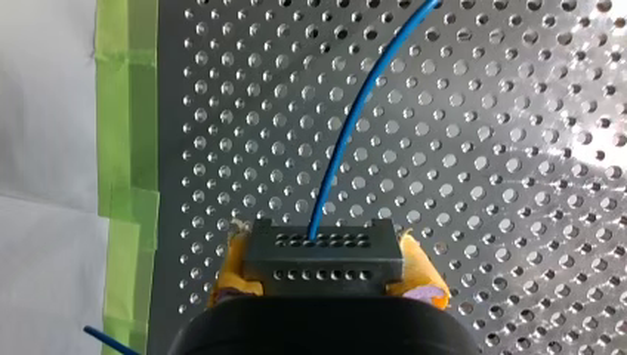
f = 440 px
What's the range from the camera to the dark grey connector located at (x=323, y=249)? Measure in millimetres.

127 millimetres.

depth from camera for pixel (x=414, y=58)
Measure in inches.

11.7 inches.

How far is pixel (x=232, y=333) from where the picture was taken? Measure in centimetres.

8.5 centimetres.

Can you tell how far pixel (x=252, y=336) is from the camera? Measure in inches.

3.3 inches.

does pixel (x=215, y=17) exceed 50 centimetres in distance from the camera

Nope.

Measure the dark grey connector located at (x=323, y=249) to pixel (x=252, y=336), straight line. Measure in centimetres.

4.6 centimetres.

